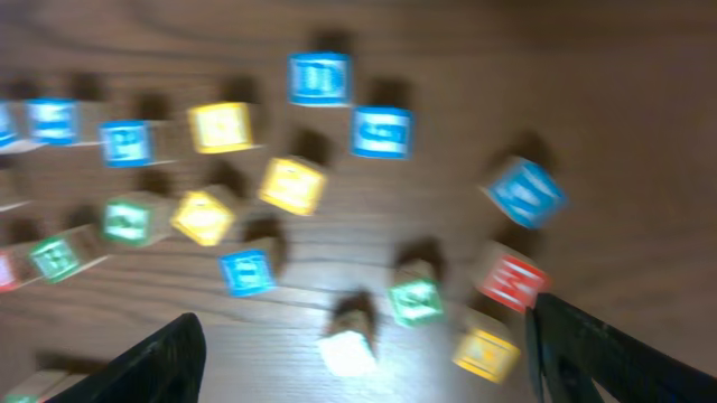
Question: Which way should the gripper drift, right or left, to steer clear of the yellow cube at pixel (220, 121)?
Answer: right

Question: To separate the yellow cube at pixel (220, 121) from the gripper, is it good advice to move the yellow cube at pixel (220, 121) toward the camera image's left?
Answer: yes

